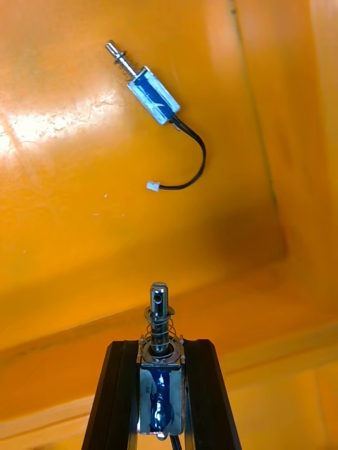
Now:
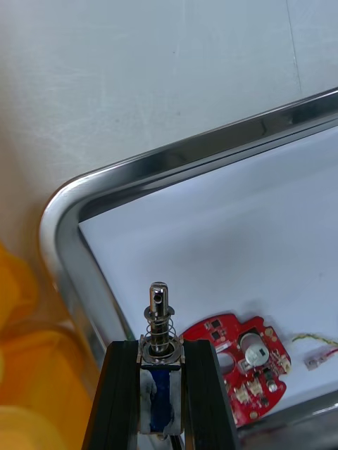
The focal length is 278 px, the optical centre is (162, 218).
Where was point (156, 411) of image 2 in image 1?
moved
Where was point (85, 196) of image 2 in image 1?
out of view
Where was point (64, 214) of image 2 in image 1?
out of view
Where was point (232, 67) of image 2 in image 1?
out of view
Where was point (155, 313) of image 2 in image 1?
moved
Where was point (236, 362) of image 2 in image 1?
out of view
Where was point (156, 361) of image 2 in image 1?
moved
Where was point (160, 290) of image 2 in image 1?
moved
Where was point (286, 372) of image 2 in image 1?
out of view
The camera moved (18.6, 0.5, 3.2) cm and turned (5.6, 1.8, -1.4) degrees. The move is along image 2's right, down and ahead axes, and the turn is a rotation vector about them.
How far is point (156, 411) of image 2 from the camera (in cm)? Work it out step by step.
Same point in image 1: it moved, so can't triangulate
Estimated depth ≈ 9.2 cm
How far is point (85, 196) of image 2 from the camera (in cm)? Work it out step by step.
Same point in image 1: out of view, so can't triangulate
Estimated depth ≈ 14.4 cm
